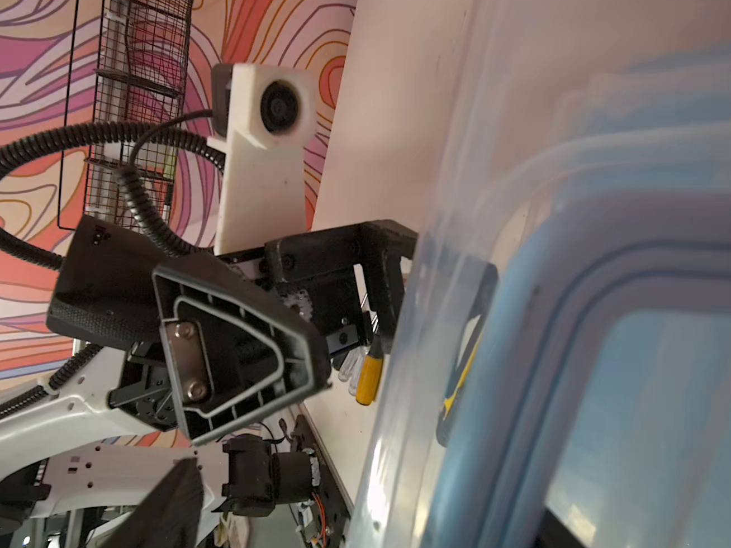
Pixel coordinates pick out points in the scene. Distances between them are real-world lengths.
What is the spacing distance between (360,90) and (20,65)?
0.533m

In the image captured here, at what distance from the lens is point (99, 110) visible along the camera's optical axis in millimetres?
556

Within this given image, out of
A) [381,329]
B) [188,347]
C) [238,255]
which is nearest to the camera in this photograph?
[188,347]

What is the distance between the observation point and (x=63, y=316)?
18.4cm

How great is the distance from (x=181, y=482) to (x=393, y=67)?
0.542 meters

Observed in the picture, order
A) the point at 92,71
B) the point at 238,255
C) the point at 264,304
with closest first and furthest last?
1. the point at 264,304
2. the point at 238,255
3. the point at 92,71

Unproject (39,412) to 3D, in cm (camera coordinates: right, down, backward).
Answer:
(-25.1, 10.0, -27.0)

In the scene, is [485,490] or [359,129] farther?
[359,129]

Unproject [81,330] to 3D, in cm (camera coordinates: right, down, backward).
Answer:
(-15.6, 2.9, -19.3)

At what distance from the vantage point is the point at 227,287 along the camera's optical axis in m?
0.113

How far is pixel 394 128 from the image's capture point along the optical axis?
497 mm

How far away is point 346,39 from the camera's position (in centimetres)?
73.4

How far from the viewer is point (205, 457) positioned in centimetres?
46.6

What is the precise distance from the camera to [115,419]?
25.9 cm

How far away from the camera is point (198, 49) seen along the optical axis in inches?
24.82

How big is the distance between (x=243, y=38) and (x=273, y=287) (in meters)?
0.653

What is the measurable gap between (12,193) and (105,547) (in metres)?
0.750

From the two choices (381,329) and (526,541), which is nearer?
(526,541)

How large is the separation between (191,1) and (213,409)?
25.91 inches

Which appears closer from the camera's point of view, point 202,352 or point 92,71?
point 202,352

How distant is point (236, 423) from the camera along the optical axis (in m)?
0.120

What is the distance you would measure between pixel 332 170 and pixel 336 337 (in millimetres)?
517

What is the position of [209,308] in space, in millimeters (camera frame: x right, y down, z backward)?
(-51, 10, -117)
